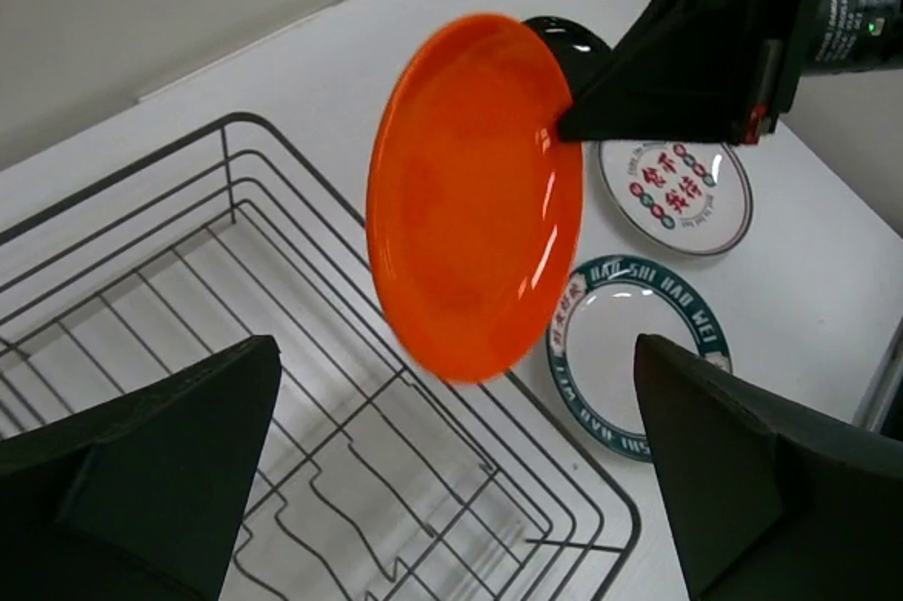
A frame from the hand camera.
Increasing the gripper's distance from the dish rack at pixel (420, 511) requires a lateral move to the right.
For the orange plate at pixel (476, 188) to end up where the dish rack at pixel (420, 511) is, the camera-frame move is 42 mm left, 216 mm down and 196 mm forward.
